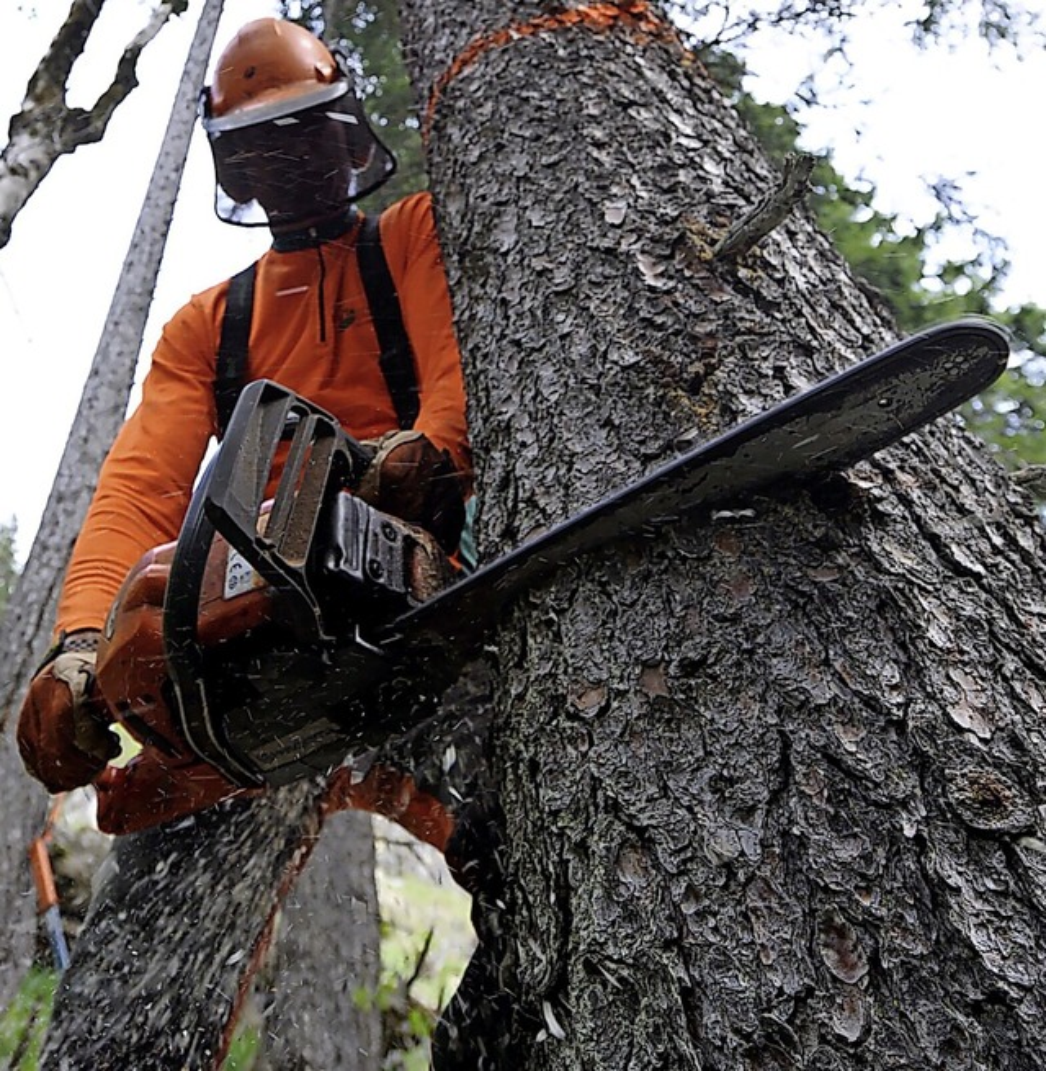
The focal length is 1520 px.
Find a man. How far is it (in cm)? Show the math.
Position in the image: (293, 345)
Endpoints: (77, 784), (358, 103)
Apparent span = sqrt((358 - 77)^2 + (784 - 103)^2) = 737 px
True span: about 92.6 cm
Distance from the camera = focal length * true span / apparent span = 1520 * 92.6 / 737 = 191.0 cm
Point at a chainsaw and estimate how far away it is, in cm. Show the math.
Position in the image: (384, 600)
Endpoints: (103, 692), (1005, 345)
Apparent span = sqrt((1005 - 103)^2 + (692 - 345)^2) = 966 px
True span: about 87.0 cm
Distance from the camera = focal length * true span / apparent span = 1520 * 87.0 / 966 = 136.9 cm
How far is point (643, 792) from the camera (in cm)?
116.4
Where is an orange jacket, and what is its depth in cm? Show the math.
Position in the image: (283, 357)
Endpoints: (58, 615), (440, 255)
Apparent span = sqrt((440 - 58)^2 + (615 - 255)^2) = 525 px
True span: about 65.3 cm
Distance from the camera = focal length * true span / apparent span = 1520 * 65.3 / 525 = 189.1 cm
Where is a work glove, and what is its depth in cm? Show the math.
Position in the image: (66, 718)
Endpoints: (62, 790), (71, 635)
Apparent span = sqrt((71 - 62)^2 + (790 - 635)^2) = 155 px
True span: about 15.8 cm
Distance from the camera = focal length * true span / apparent span = 1520 * 15.8 / 155 = 154.9 cm
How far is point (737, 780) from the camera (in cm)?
113.8
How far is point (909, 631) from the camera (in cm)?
116.1
